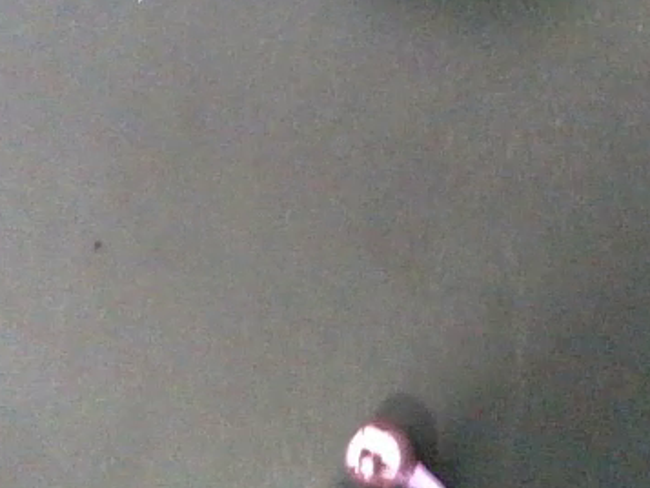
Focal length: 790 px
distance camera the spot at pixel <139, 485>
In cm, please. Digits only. 17.9
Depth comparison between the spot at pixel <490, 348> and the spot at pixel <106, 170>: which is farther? spot at pixel <106, 170>
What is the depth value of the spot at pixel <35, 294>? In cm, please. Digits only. 20.5
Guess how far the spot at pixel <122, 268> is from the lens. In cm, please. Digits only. 19.2
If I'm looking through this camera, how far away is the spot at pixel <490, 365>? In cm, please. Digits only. 14.5
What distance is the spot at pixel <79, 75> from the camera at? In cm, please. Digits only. 21.1
